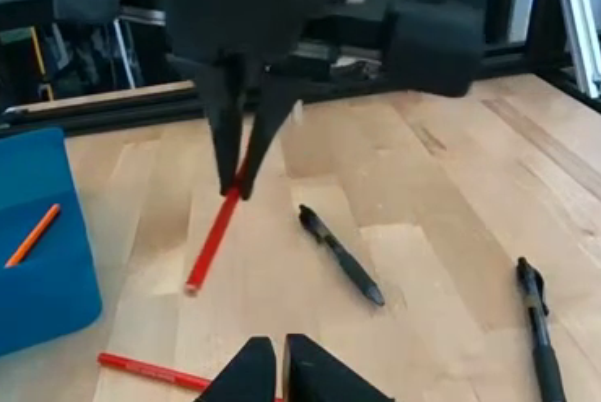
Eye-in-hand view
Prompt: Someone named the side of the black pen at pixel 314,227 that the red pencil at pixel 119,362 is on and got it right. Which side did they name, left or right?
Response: left

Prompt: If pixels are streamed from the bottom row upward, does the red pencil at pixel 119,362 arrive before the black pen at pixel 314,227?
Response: yes

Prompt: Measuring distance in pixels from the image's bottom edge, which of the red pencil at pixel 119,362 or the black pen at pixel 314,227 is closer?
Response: the red pencil

